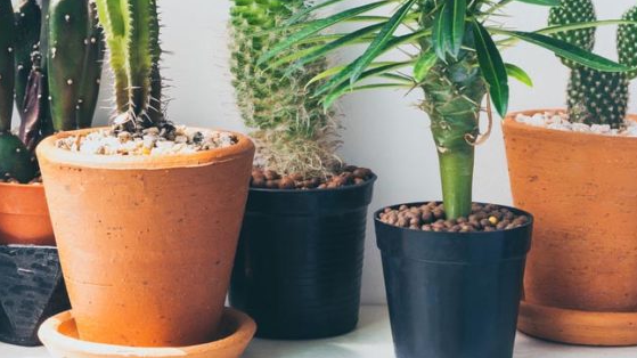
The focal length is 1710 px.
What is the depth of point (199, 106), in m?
1.192
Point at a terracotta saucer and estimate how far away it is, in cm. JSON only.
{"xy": [610, 320], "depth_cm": 107.4}
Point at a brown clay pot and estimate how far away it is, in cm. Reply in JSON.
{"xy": [146, 238], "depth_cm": 101.1}
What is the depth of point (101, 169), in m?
1.006
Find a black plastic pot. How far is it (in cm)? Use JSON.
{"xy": [454, 295], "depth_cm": 101.3}
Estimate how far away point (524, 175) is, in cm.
110.4
